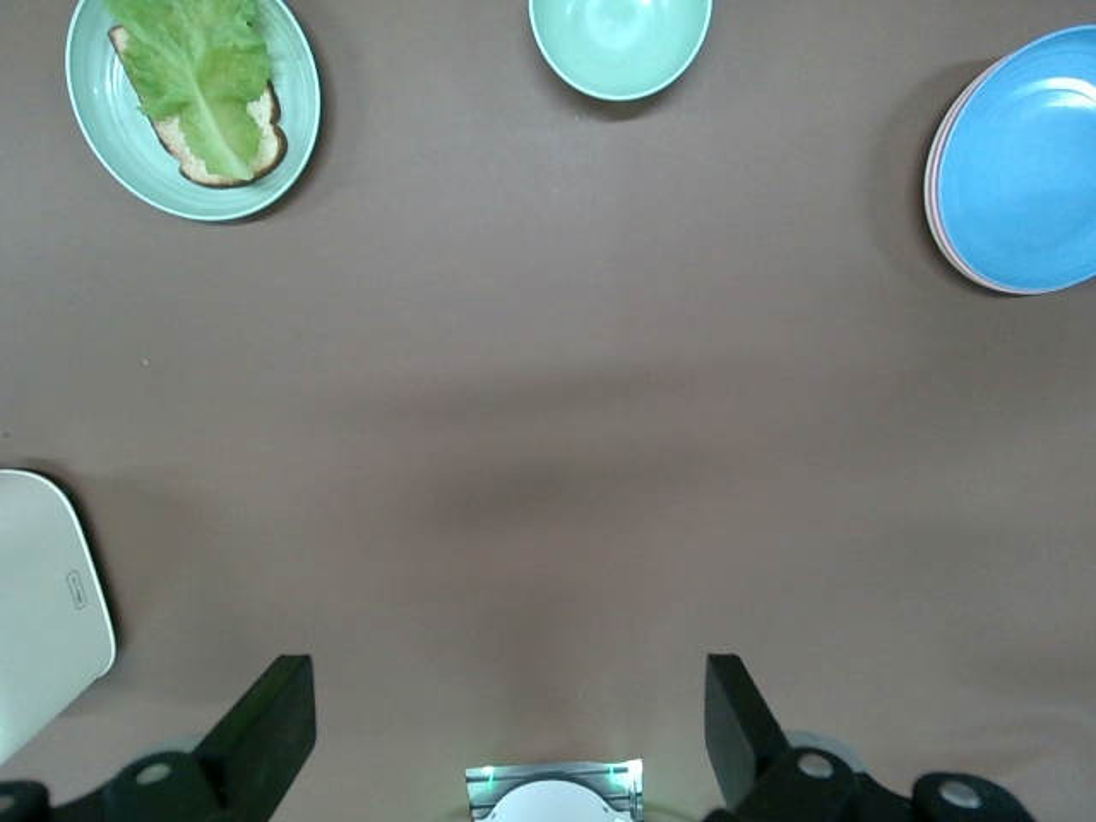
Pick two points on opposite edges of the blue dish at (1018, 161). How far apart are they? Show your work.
Actual size ≈ 18.9 cm
Edges: (1017, 52), (1017, 291)
Apparent size = 291 - 52 = 239 px
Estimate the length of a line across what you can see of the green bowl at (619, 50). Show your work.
Actual size ≈ 11.6 cm
Edges: (542, 50), (697, 50)
Apparent size = 697 - 542 = 155 px
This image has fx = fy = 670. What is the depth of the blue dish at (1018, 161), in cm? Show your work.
Depth = focal length · actual size / apparent size = 670 · 18.9 / 239 = 53.0 cm
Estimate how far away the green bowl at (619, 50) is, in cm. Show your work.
Depth = focal length · actual size / apparent size = 670 · 11.6 / 155 = 50.1 cm
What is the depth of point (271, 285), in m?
0.587
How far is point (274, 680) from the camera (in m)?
0.136
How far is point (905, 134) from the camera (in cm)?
55.5
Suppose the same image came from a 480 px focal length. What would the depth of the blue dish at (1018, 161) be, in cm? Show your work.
Depth = focal length · actual size / apparent size = 480 · 18.9 / 239 = 38.0 cm
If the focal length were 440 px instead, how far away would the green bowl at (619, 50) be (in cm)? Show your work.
Depth = focal length · actual size / apparent size = 440 · 11.6 / 155 = 32.9 cm
